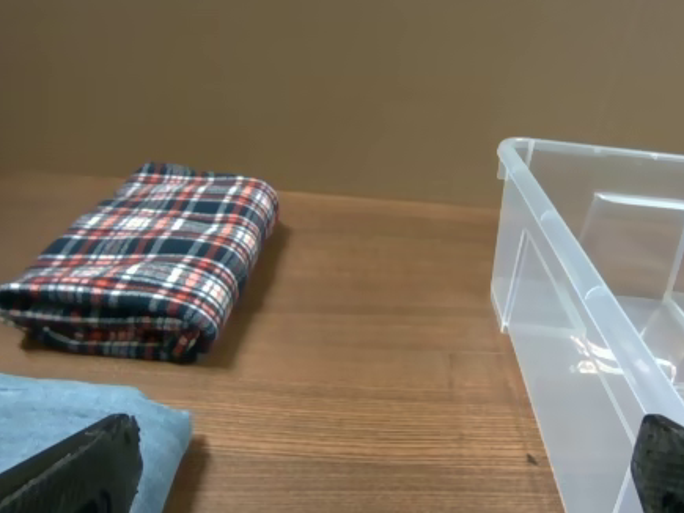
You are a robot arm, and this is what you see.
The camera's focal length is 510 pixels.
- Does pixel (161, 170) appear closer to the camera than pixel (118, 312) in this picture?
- no
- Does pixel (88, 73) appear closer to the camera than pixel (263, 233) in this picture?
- no
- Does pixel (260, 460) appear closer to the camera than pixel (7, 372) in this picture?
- yes
